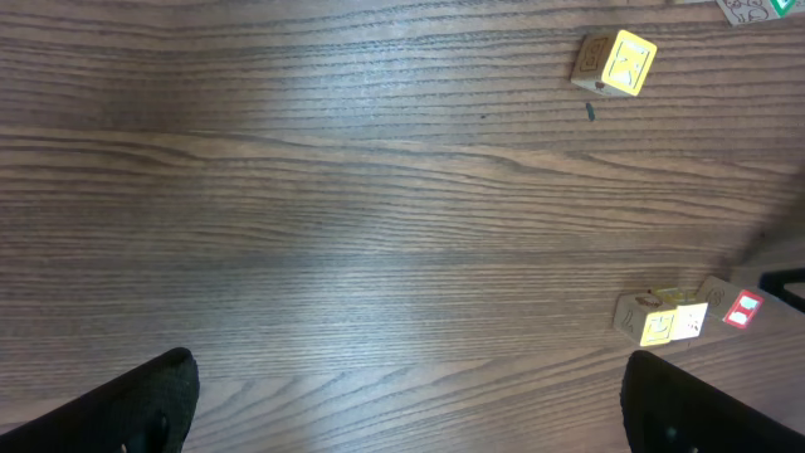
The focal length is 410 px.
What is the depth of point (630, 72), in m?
0.24
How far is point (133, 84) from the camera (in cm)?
20.5
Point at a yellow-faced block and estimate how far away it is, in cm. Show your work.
Pixel: (616, 55)
Edges: (582, 50), (646, 75)
Size in the image = √((646 - 582)² + (75 - 50)²) = 69 px
True size ≈ 4.1 cm
Depth = focal length · true size / size in the image = 410 · 4.1 / 69 = 24.4 cm
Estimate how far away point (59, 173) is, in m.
0.21
